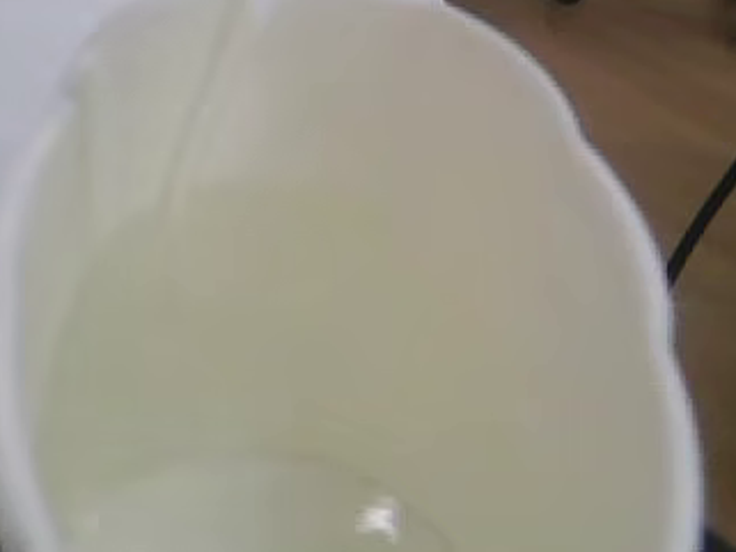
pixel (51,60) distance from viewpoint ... 346 mm
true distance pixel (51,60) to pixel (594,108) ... 1390 mm
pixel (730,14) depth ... 1977 mm
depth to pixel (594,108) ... 1658 mm
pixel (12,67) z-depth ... 339 mm
